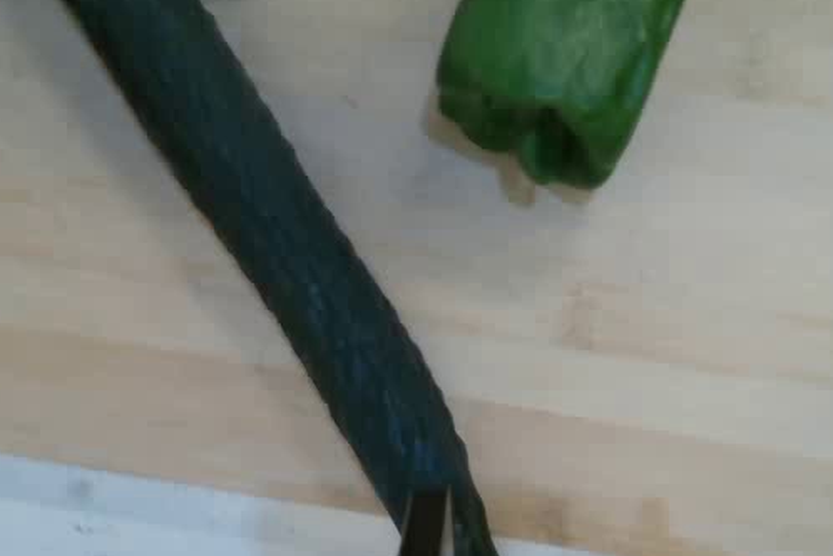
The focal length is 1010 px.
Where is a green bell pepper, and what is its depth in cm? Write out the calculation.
Position in the image: (569, 44)
Edge pixels: (460, 1), (654, 75)
Span in pixels = √((654 − 460)² + (75 − 1)²) = 208 px
True span ≈ 6.5 cm
Distance from the camera = focal length × true span / span in pixels = 1010 × 6.5 / 208 = 31.6 cm
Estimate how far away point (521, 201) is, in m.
0.370
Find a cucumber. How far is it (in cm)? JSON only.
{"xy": [283, 255], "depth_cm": 33.9}
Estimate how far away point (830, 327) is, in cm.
36.7
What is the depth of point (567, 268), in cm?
36.9
